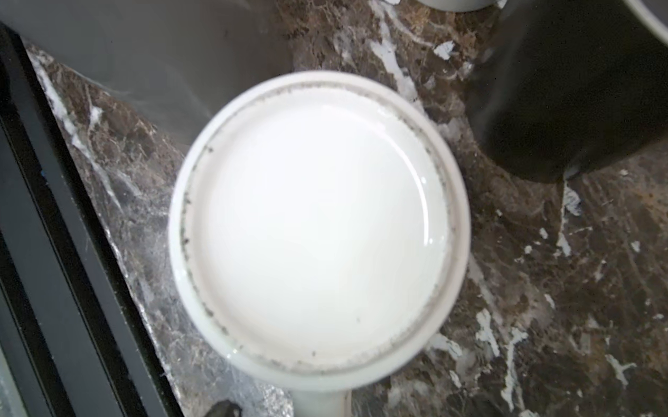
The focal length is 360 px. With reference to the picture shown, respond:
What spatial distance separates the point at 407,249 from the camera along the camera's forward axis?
0.087 m

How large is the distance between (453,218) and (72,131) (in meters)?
0.195

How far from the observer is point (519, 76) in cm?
12.4

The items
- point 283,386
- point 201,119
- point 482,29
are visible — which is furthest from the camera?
point 482,29

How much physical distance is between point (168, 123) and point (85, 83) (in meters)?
0.071

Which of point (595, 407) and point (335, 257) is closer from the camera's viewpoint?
point (335, 257)

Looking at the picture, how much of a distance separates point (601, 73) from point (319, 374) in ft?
0.341

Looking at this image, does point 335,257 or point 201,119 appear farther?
point 201,119

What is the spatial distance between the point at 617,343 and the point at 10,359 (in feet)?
0.930

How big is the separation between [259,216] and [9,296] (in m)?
0.166

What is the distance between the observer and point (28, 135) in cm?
18.7

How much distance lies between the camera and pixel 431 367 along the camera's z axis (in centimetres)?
16.0

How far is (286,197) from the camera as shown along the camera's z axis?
0.303 feet

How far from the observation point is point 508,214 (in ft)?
0.548

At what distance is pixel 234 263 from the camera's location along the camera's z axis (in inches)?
3.61

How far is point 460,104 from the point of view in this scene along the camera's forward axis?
176mm

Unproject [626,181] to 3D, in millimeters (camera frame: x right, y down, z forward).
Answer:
(142, -12, 165)

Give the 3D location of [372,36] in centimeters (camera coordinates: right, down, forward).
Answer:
(2.0, -8.2, 18.3)

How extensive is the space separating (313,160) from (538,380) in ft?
0.477

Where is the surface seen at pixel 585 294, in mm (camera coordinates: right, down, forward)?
(118, 38, 160)

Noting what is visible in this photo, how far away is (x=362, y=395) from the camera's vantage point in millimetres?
161

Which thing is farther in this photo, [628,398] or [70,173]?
[70,173]

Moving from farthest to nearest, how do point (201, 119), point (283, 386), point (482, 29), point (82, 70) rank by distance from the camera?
point (482, 29)
point (201, 119)
point (82, 70)
point (283, 386)
